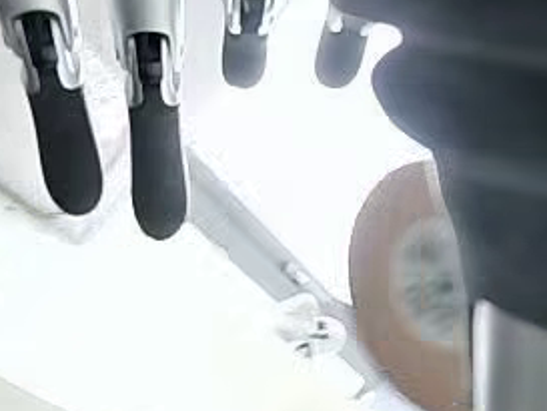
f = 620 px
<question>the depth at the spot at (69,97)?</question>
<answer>5.3 in</answer>
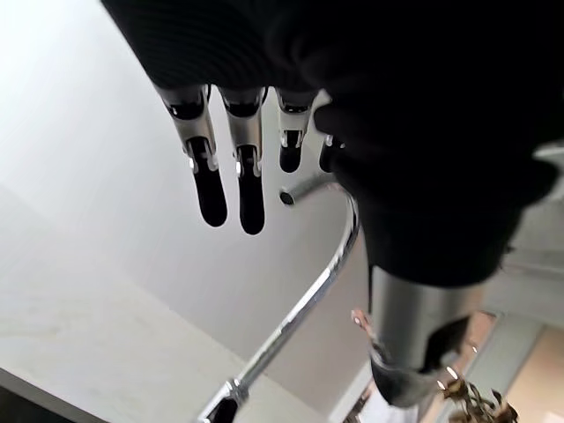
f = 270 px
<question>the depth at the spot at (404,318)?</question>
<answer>3.2 in</answer>
